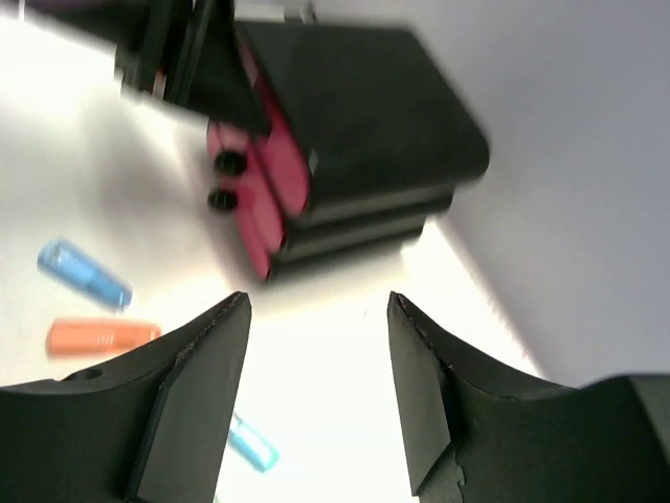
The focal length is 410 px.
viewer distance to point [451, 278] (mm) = 530
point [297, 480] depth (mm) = 353
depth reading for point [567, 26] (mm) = 386
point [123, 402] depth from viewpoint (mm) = 61
